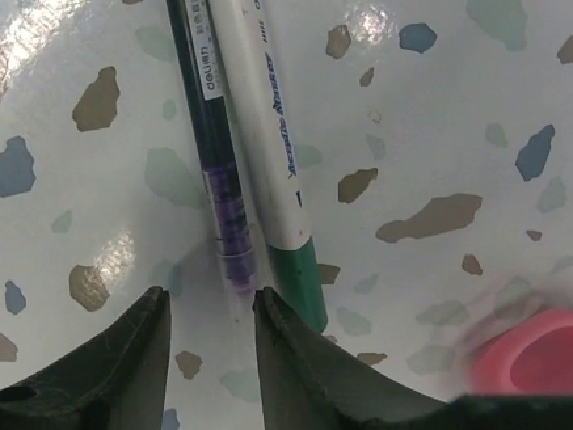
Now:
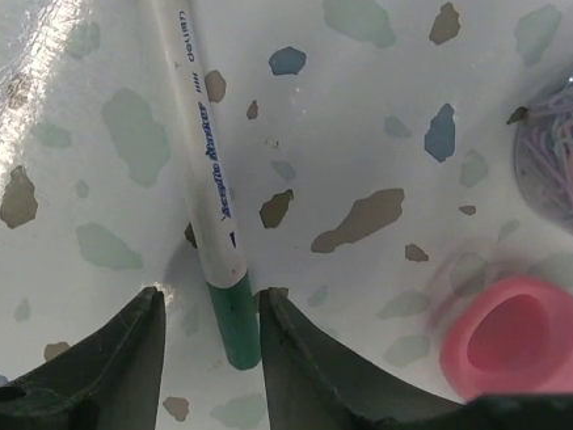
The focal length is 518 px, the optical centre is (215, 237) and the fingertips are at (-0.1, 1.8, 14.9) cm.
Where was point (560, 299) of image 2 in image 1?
out of view
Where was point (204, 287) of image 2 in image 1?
[262, 243]
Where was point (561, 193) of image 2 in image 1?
out of view
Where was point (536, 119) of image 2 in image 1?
out of view
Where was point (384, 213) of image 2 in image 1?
[456, 217]
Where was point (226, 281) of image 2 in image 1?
[287, 242]
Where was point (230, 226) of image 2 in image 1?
[295, 184]
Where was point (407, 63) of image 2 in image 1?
[527, 74]
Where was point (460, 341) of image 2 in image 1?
[504, 361]
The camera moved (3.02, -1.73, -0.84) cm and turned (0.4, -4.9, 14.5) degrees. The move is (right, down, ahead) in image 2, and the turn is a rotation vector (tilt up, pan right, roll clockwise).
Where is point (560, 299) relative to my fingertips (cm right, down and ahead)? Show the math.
Match in image 1: out of view, so can't triangulate
Estimated depth ≈ 13.8 cm
Right of the camera = (x - centre x) × depth / focal length = (560 - 215) × 13.8 / 518 = 9.2 cm
Down from the camera = (y - centre y) × depth / focal length = (299 - 237) × 13.8 / 518 = 1.7 cm
From the fingertips = (right, down, depth) - fingertips = (9.2, 1.7, 13.8) - (-0.1, 1.8, 14.9) = (9.3, -0.1, -1.1) cm
Between the fingers? no
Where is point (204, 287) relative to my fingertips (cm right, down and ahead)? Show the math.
Match in image 1: (262, 243)
Lens distortion: small
With the camera's turn undone = (262, 243) rotated by (-0.4, 4.9, -14.5) degrees = (307, 229)
Parallax in x = 307 - 204 = 103 px
Pixels from centre = 307 - 215 = 92 px
Depth = (focal length × move right - pixels from centre × move ahead) / parallax = (518 × 3.02 - 92 × (-0.84)) / 103 = (1564.36 - (-77.28)) / 103 = 1641.64 / 103 = 15.9 cm
Right of the camera = (x - centre x) × depth / focal length = (204 - 215) × 15.9 / 518 = -0.3 cm
Down from the camera = (y - centre y) × depth / focal length = (287 - 237) × 15.9 / 518 = 1.5 cm
From the fingertips = (right, down, depth) - fingertips = (-0.3, 1.5, 15.9) - (-0.1, 1.8, 14.9) = (-0.2, -0.3, 1.0) cm
Between the fingers? maybe
